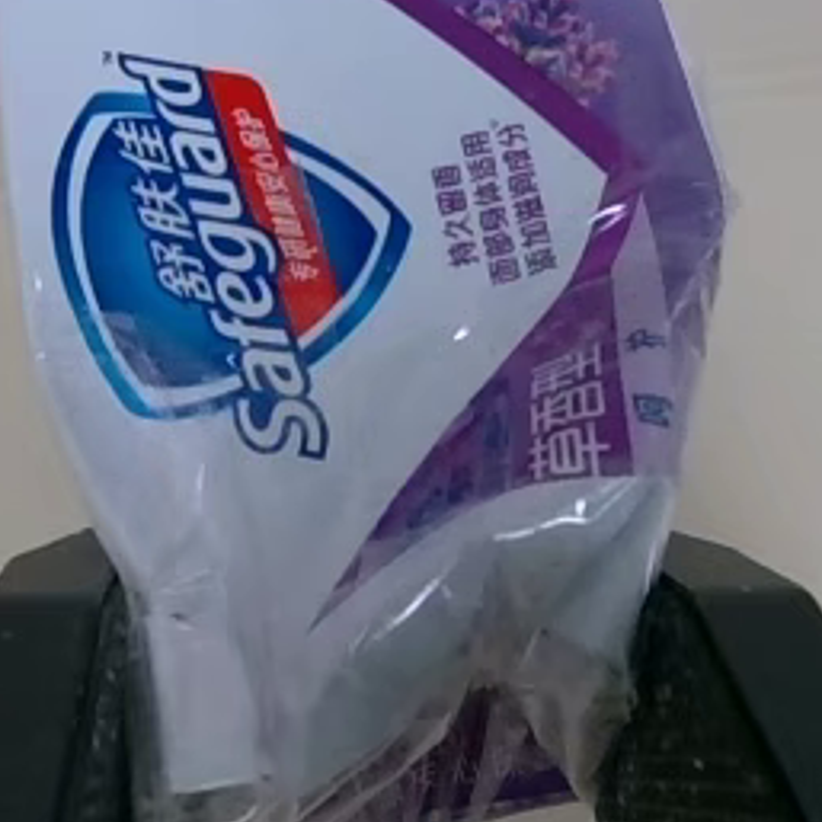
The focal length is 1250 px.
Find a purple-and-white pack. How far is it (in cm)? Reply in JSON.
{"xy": [366, 177], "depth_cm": 9.5}
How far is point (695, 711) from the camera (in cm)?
7.4
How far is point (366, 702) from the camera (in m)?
0.081
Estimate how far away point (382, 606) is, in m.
0.082
